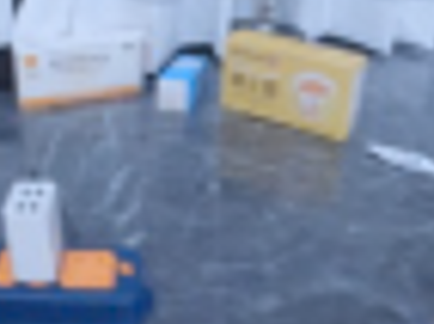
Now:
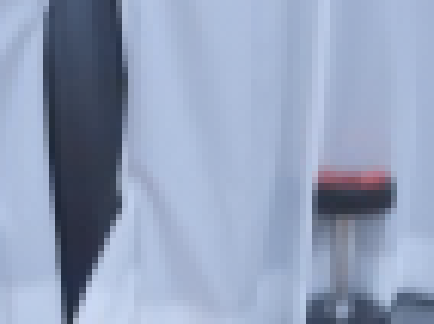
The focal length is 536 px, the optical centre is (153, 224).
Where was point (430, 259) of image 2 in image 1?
[354, 8]
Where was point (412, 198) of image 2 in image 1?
out of view
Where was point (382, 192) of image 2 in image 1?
out of view
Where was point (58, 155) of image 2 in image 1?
out of view
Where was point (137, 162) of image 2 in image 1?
out of view
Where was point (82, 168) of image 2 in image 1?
out of view
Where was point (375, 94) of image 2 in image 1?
out of view
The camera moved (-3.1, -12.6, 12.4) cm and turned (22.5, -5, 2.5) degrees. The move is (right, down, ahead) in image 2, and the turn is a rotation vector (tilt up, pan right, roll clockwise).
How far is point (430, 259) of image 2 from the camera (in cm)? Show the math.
In image 1: (354, 8)
Lens distortion: too large to triangulate
Depth by eye ≈ 90.7 cm
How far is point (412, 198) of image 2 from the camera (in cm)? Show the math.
In image 1: out of view, so can't triangulate
Depth by eye ≈ 90.2 cm
